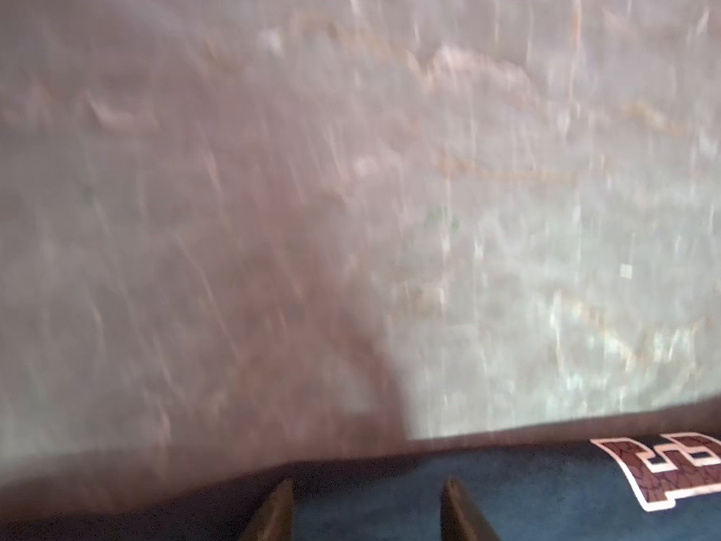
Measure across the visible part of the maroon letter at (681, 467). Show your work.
Actual size ≈ 2.5 cm
Opposite edges: (679, 433), (684, 498)
Apparent size = sqrt((684 - 679)^2 + (498 - 433)^2) = 65 px
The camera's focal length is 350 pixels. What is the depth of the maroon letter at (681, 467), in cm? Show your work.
Distance = focal length * actual size / apparent size = 350 * 2.5 / 65 = 13.5 cm
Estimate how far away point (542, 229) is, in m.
0.123
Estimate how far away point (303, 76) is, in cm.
9.7
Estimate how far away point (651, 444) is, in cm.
13.6
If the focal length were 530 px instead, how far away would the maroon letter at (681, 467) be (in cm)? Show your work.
Distance = focal length * actual size / apparent size = 530 * 2.5 / 65 = 20.4 cm
